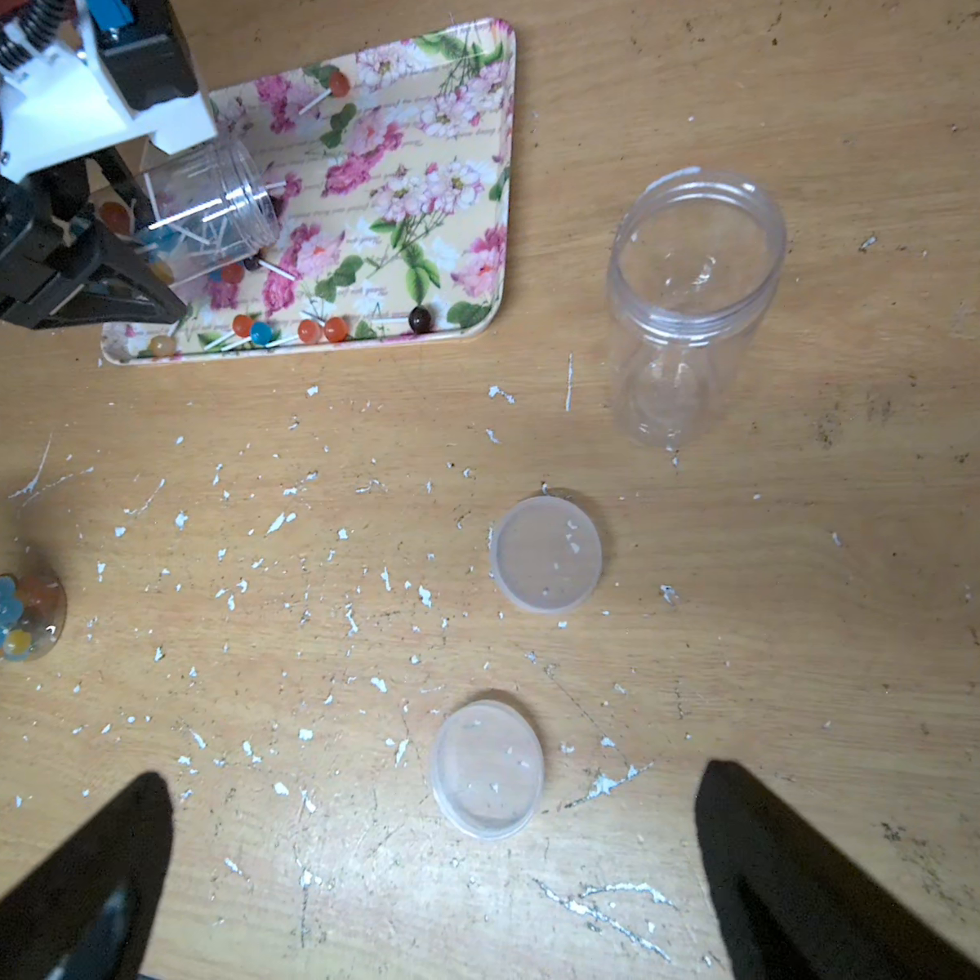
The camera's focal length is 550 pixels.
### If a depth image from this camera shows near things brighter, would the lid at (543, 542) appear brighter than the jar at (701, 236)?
no

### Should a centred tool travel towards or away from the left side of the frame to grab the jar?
away from

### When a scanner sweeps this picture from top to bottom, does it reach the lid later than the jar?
yes

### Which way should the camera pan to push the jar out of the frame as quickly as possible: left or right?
left

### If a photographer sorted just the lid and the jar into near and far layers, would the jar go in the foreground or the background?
the foreground

